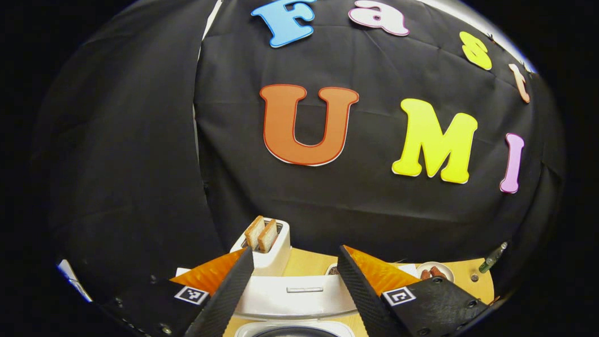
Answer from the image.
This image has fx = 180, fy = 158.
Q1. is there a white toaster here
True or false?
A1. true

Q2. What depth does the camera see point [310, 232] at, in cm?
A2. 66.8cm

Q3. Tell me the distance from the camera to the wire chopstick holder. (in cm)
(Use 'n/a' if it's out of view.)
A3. n/a

